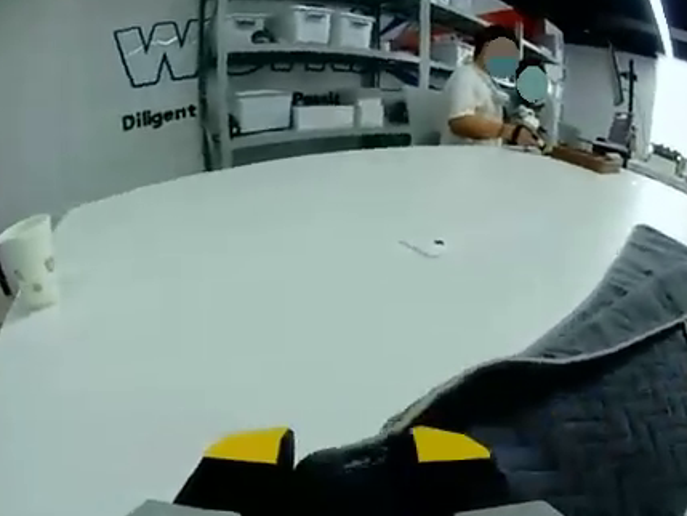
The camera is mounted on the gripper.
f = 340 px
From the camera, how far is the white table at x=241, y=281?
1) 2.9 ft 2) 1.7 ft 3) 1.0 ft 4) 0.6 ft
3
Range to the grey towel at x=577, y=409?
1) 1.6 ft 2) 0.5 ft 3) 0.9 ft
2
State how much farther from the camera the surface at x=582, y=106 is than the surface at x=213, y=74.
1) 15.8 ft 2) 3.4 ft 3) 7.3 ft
3
